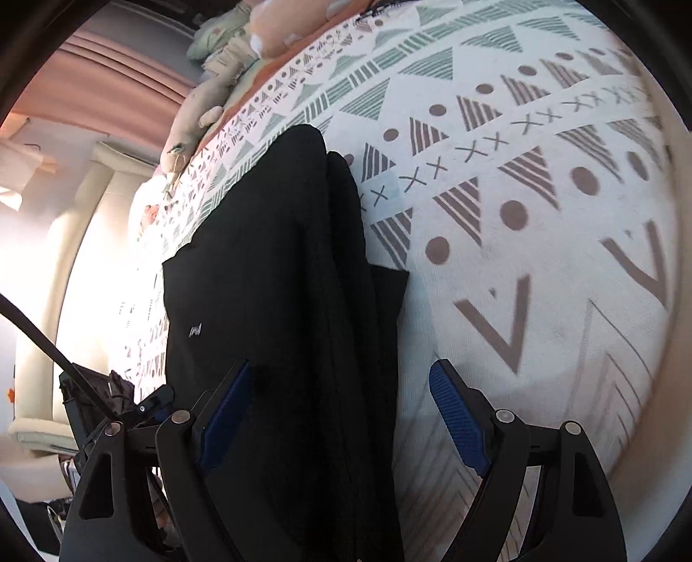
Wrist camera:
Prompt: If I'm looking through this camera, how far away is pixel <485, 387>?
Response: Depth: 9.6 centimetres.

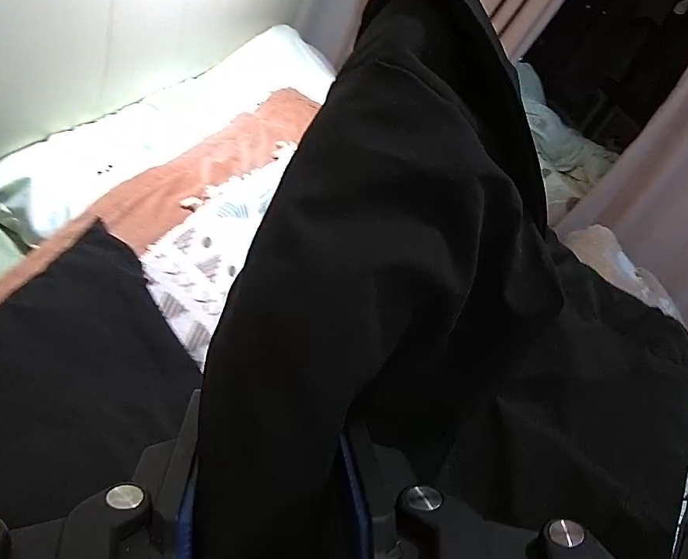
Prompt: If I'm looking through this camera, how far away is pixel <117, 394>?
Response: Depth: 33.1 centimetres.

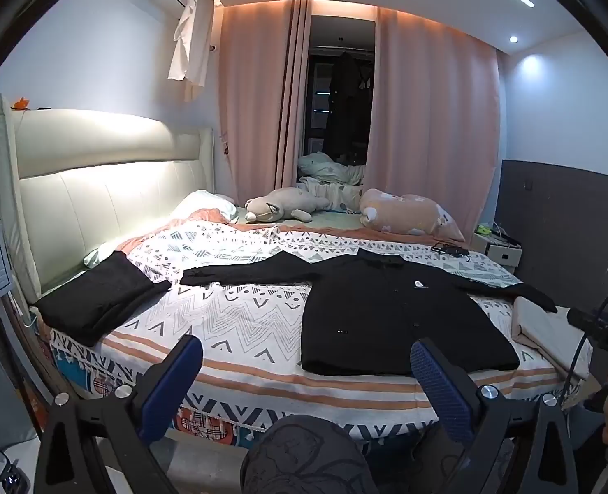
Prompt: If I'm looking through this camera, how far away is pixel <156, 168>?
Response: Depth: 115.0 centimetres.

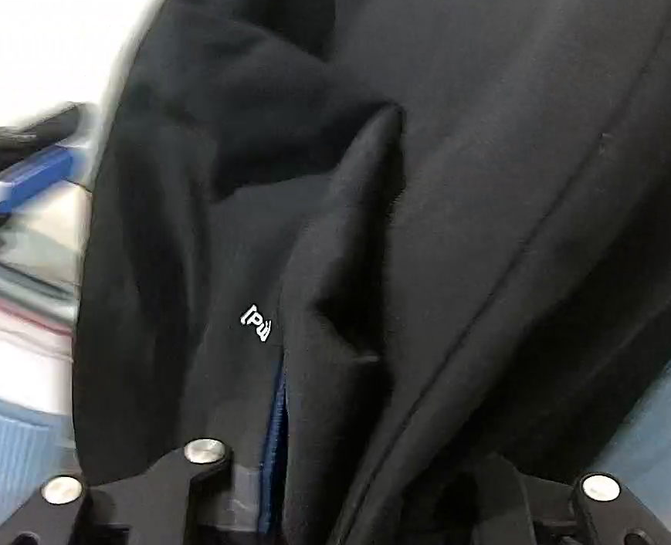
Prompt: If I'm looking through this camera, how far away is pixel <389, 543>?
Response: Depth: 7.5 centimetres.

